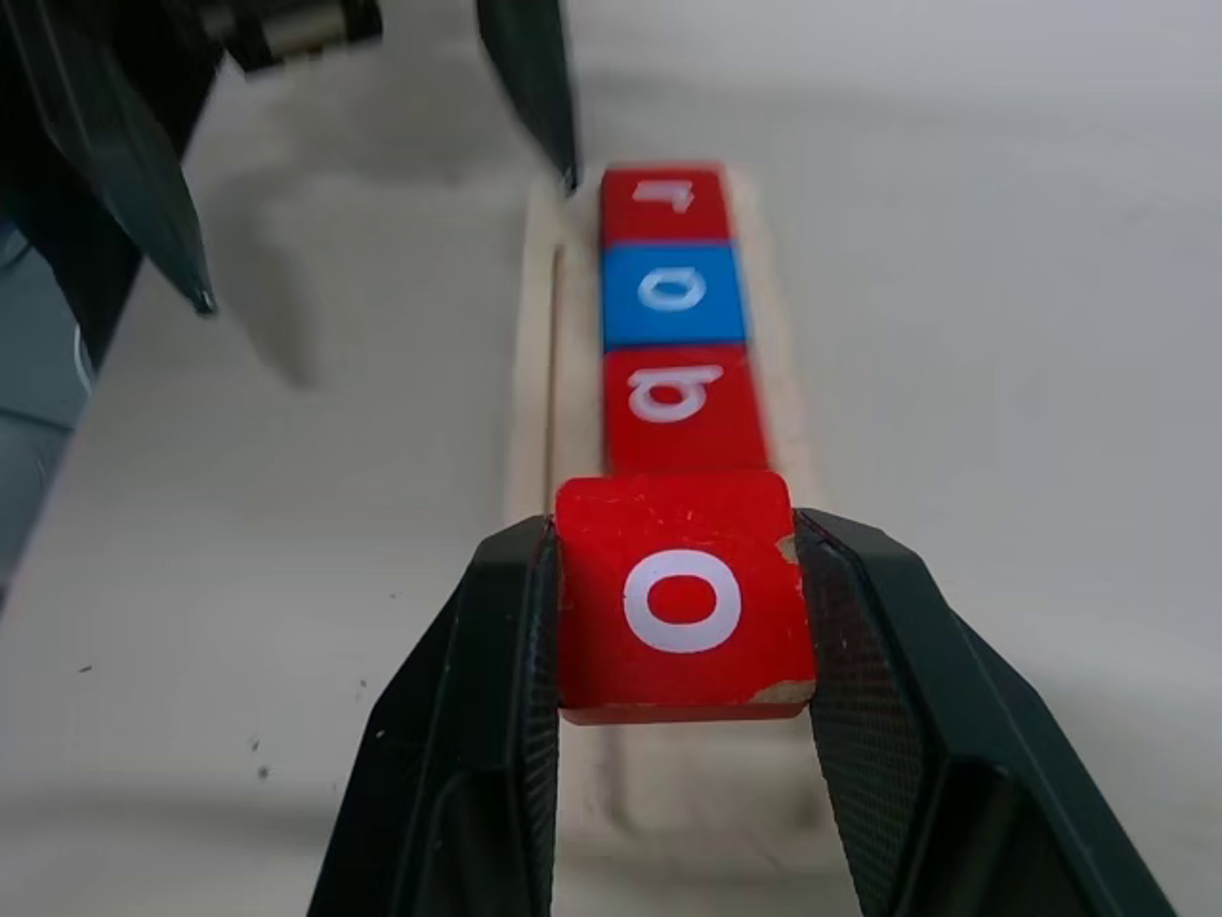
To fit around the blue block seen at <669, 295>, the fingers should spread 31 mm.
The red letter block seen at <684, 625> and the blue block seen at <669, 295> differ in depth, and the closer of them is the red letter block.
